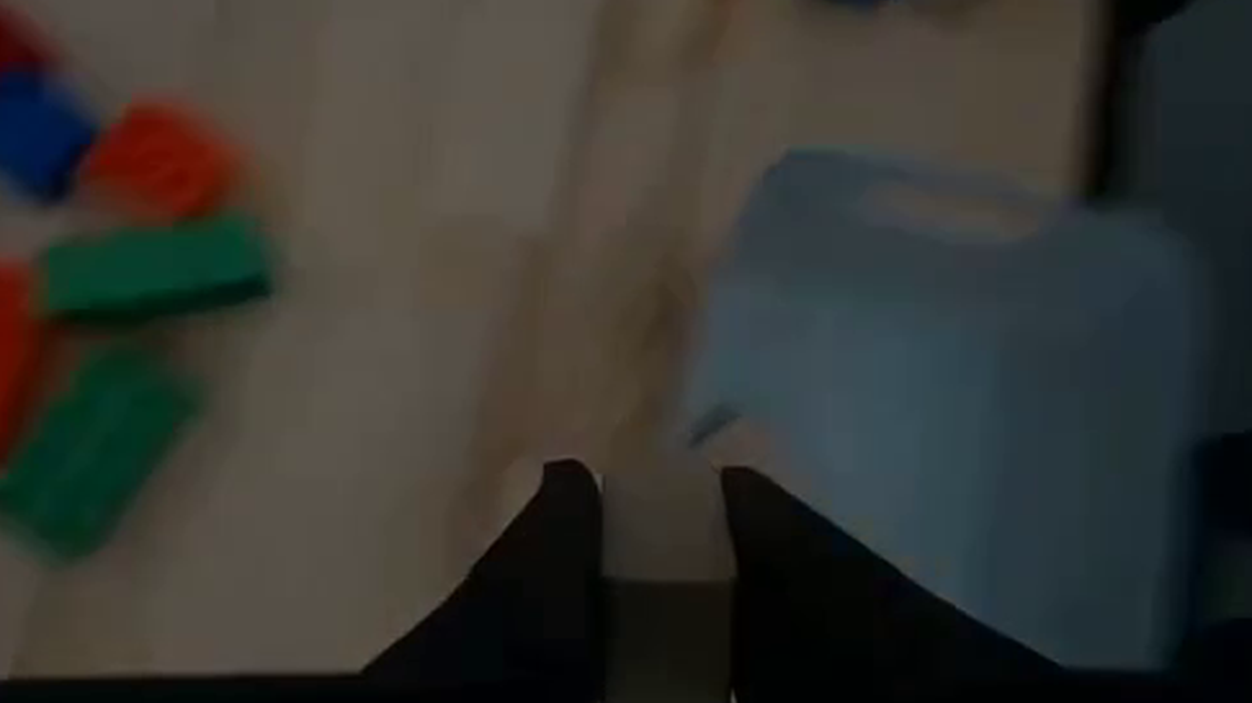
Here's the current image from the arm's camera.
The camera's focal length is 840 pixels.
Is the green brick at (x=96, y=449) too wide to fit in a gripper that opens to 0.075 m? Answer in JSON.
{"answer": false}
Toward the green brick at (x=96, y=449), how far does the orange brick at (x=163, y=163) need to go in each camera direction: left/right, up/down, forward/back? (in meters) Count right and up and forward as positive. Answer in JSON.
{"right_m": -0.015, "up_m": -0.091, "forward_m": -0.012}
